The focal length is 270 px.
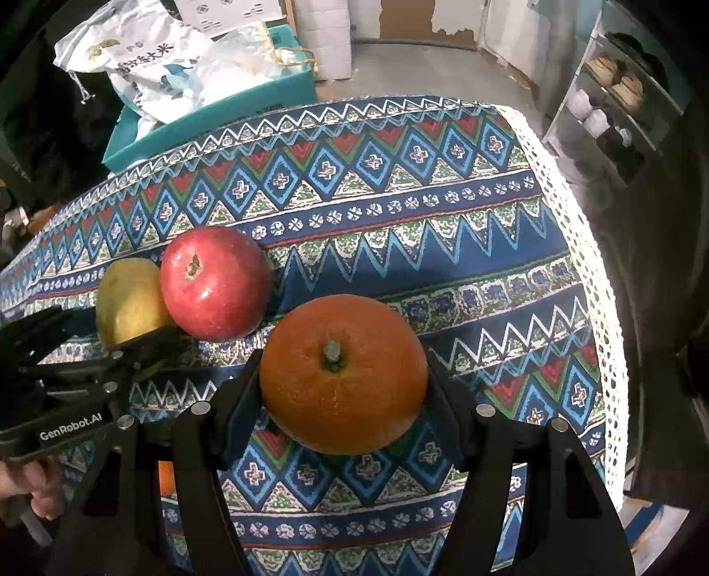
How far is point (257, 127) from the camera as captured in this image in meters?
0.198

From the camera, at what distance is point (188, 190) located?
0.648 feet

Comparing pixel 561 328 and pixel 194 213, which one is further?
pixel 194 213

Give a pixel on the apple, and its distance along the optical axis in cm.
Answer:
[215,282], 12.3 cm

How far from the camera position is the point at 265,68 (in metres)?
0.289

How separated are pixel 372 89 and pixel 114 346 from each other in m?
1.057

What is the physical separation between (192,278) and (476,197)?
0.634 ft

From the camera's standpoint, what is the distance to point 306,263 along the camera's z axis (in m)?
0.182

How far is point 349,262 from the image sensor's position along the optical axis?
0.179 meters

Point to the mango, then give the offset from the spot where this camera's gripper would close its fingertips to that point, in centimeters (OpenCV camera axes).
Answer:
(126, 297), offset (-12.5, -3.0, -0.8)

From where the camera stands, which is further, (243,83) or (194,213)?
(243,83)

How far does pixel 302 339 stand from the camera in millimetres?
86

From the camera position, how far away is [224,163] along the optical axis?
198 mm

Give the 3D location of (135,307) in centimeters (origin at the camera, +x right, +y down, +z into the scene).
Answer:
(-11.8, 1.2, 12.3)

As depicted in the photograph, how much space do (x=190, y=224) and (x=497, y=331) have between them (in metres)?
0.239

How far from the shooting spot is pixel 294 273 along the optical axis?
0.592 ft

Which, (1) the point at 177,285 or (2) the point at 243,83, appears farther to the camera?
(2) the point at 243,83

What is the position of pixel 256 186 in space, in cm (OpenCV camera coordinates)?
(-6.8, -7.9, 19.8)

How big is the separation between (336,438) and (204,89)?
461mm
